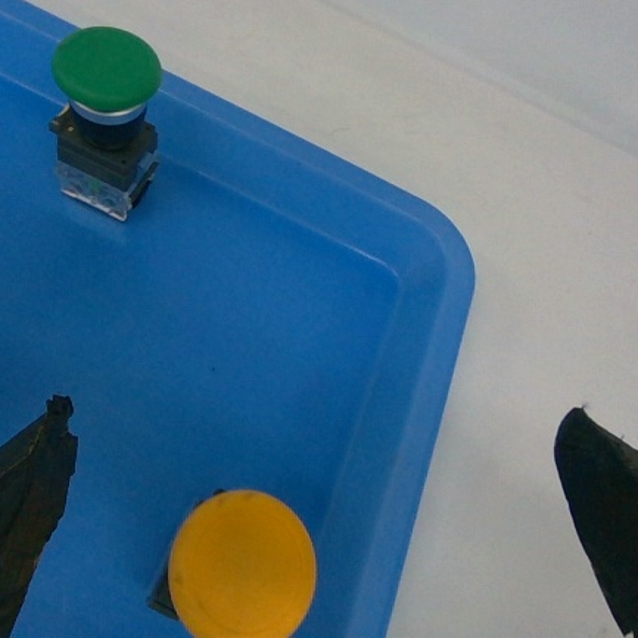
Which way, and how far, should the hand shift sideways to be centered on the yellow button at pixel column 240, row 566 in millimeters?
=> left: 15 mm
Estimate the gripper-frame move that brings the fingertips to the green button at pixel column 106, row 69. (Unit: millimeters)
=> left: 66 mm, then up: 37 mm, then forward: 142 mm
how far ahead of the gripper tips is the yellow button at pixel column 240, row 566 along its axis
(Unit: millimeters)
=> 19 mm
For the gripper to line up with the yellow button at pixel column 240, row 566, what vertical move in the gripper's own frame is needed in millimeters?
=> down: 62 mm
